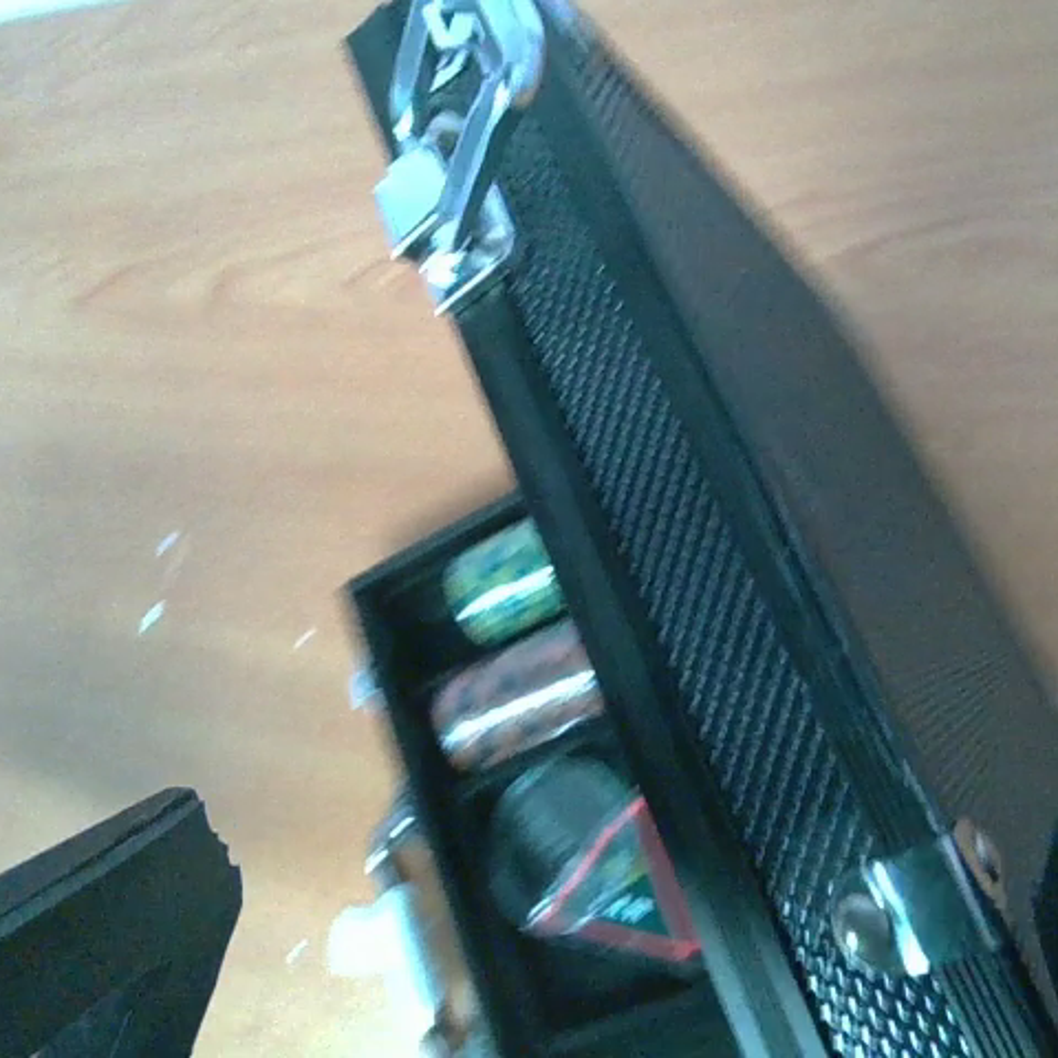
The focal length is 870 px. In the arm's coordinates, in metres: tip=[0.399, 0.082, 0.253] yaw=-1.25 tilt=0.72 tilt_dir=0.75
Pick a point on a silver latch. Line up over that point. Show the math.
Silver latch: at (922, 909)
Spot straight below the gripper: (656, 824)
Error right in the picture ≈ 0.029 m
Error up in the picture ≈ -0.007 m
Picture right, in the arm's axes = (cos(yaw), sin(yaw)) = (cos(-1.25), sin(-1.25)) = (0.315, -0.949)
Picture up, in the arm's axes = (-sin(yaw), cos(yaw)) = (0.949, 0.315)
Move = error right * picture right + error up * picture up = 0.029 * (0.315, -0.949) + (-0.007) * (0.949, 0.315) = (0.002, -0.030) m
Goal = tip + move = (0.399, 0.082) + (0.002, -0.030) = (0.401, 0.052) m
Length of the move = sqrt(0.002^2 + (-0.030)^2) = 0.030 m
Already lined up (within 0.02 m)? 0.030 >= 0.02, so no
